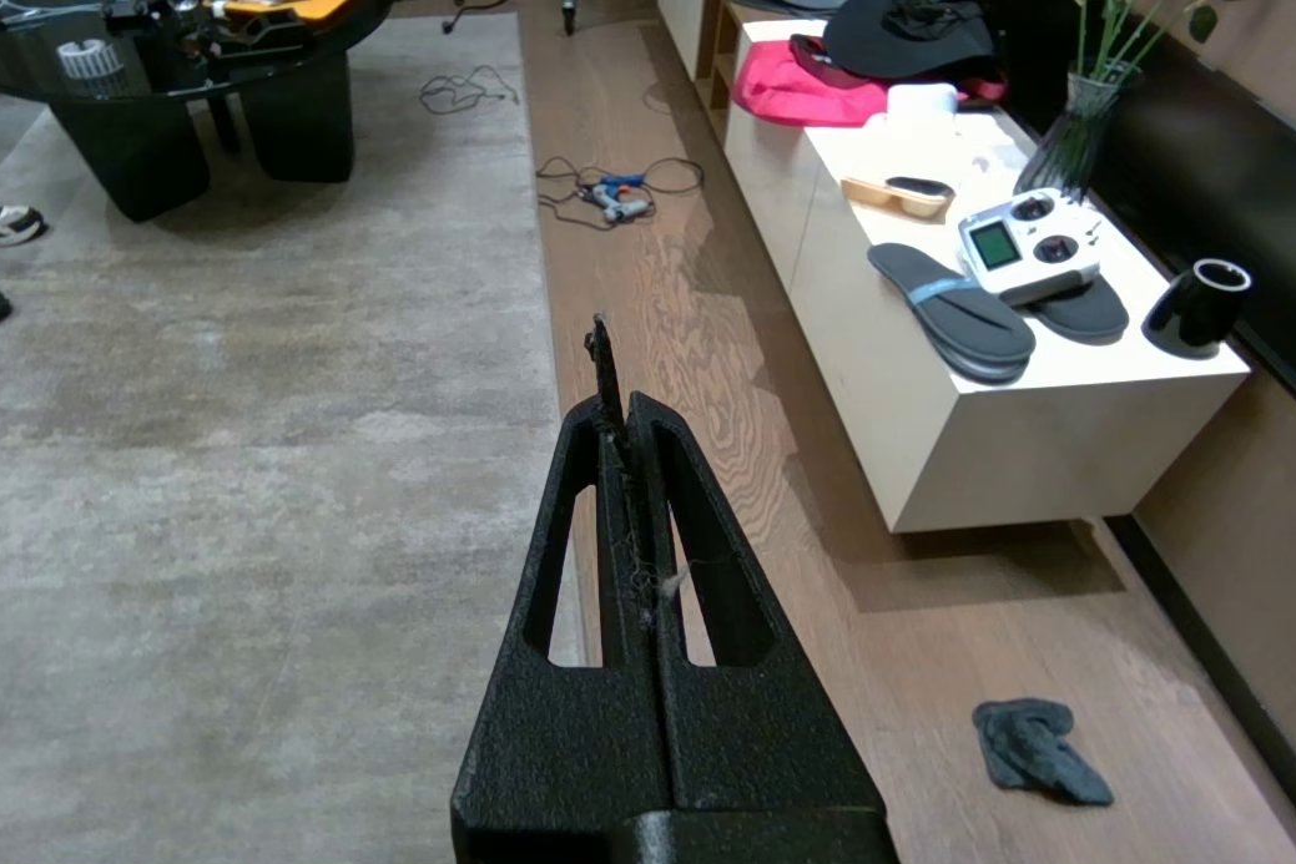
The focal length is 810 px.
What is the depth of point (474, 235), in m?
1.89
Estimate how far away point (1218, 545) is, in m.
1.12
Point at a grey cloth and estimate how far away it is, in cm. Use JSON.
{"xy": [1032, 762], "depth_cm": 102.2}
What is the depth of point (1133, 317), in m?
1.05
